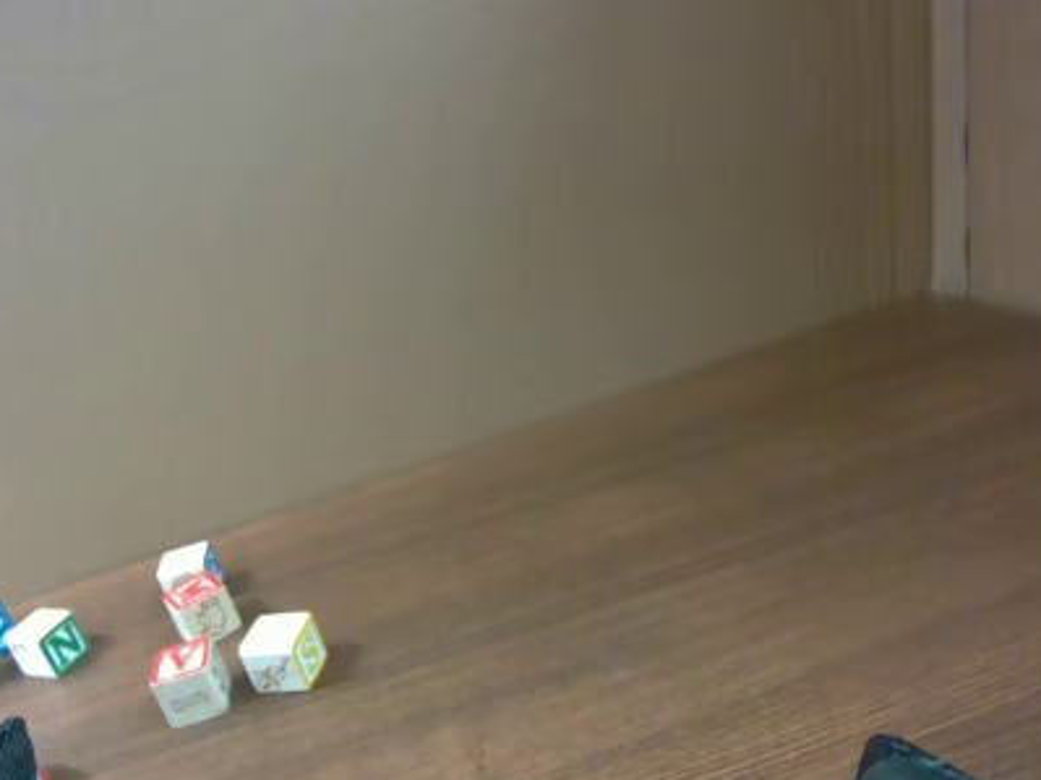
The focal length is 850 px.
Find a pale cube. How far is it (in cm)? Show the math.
Position in the image: (280, 650)
Edges: (241, 655), (324, 648)
Apparent size = √((324 − 241)² + (655 − 648)²) = 83 px
True size ≈ 4.2 cm
Depth = focal length × true size / apparent size = 850 × 4.2 / 83 = 43.0 cm
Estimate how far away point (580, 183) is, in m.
0.598
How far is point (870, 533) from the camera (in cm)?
42.8
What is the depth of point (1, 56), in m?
0.494
